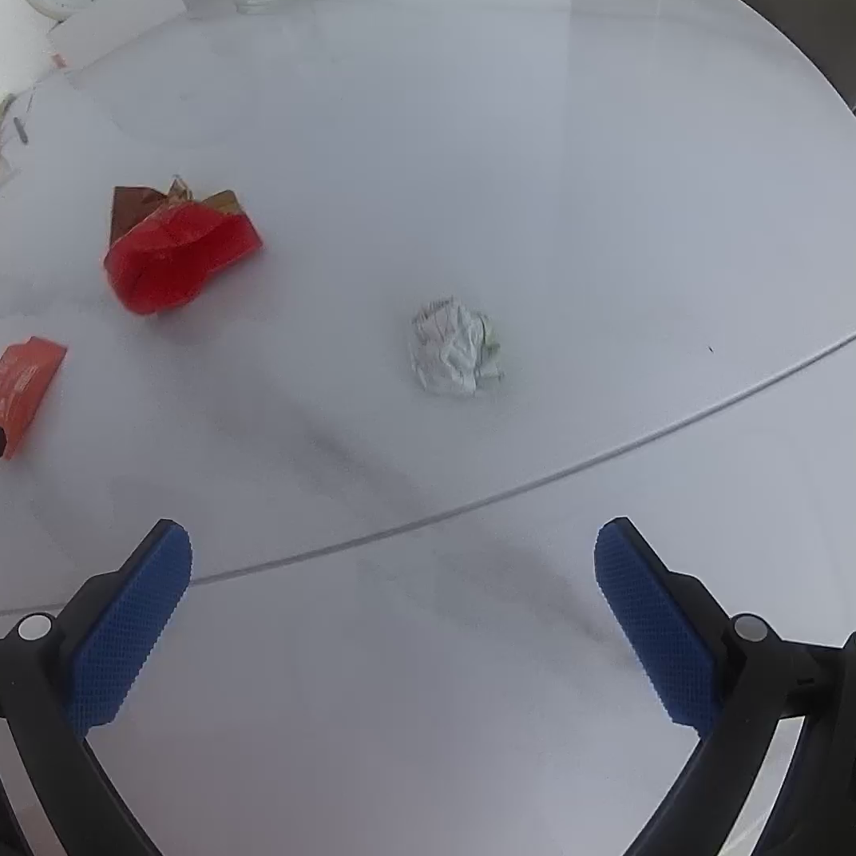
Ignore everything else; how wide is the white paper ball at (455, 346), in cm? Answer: Around 4 cm
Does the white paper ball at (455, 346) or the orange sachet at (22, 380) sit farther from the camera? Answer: The orange sachet
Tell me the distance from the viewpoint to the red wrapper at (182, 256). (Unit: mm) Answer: Around 236 mm
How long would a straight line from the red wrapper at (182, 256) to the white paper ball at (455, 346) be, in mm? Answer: Around 151 mm
